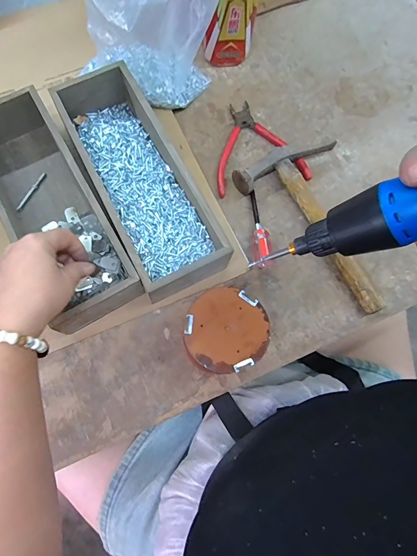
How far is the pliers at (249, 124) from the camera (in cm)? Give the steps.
Edge pixels: (229, 104), (311, 178)
Physical size across the line of sight ~ 15.1 cm
Apparent size = sqrt((311 - 229)**2 + (178 - 104)**2) = 110 px
Focal length ~ 340 px
Depth = focal length * physical size / apparent size = 340 * 15.1 / 110 = 46.7 cm
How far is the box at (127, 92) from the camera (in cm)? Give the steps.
Edge pixels: (88, 73), (196, 283)
Physical size across the line of sight ~ 28.7 cm
Apparent size = sqrt((196 - 88)**2 + (283 - 73)**2) = 236 px
Depth = focal length * physical size / apparent size = 340 * 28.7 / 236 = 41.3 cm
